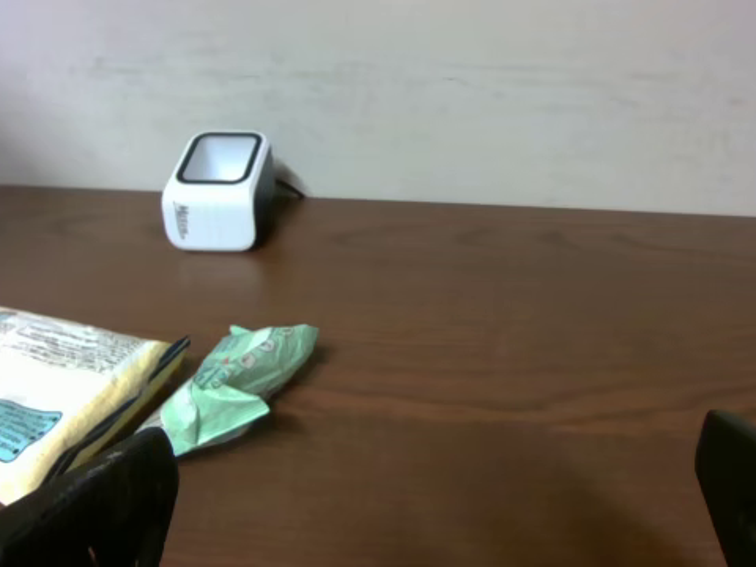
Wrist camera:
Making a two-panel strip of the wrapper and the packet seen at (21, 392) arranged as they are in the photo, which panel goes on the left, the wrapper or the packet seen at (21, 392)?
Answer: the packet
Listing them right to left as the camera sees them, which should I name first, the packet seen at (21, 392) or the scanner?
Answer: the scanner
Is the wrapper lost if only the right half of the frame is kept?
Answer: yes
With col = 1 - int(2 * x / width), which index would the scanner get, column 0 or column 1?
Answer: column 1
